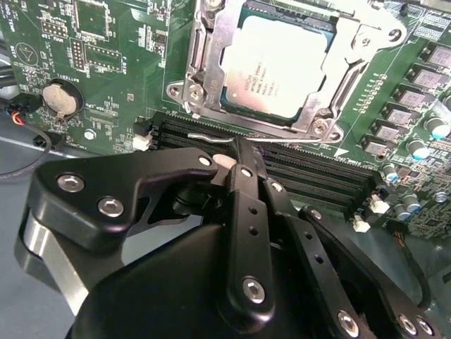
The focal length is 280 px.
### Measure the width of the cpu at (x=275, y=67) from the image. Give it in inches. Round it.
Approximately 2 inches.

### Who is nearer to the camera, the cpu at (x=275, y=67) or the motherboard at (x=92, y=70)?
Going with the cpu.

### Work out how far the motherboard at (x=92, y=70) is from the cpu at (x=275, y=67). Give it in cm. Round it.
Somewhere around 10 centimetres.

